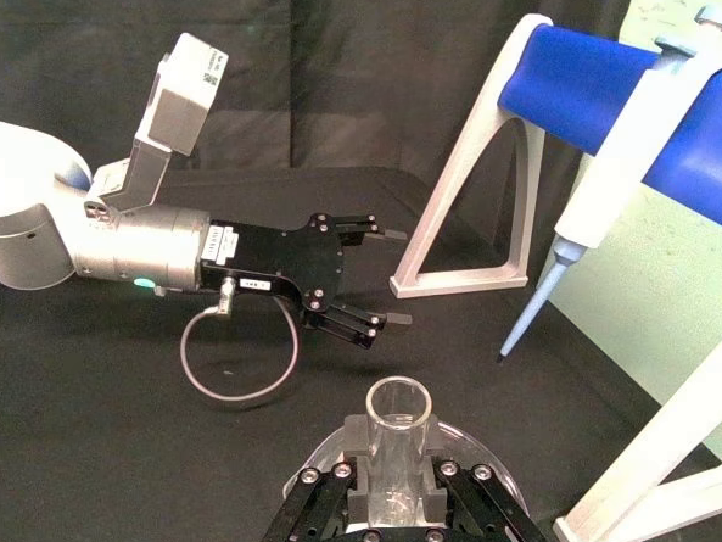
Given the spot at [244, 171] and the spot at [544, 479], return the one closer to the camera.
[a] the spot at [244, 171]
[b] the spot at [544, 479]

[b]

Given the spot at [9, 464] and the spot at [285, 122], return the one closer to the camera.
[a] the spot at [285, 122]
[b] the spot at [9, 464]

[b]

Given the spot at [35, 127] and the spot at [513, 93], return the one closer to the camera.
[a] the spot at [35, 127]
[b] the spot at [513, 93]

[b]

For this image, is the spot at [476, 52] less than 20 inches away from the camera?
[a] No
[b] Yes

[a]

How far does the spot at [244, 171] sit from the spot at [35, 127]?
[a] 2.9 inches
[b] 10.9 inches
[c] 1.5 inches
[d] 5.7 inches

[b]

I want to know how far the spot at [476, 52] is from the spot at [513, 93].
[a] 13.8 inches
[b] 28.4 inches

[a]

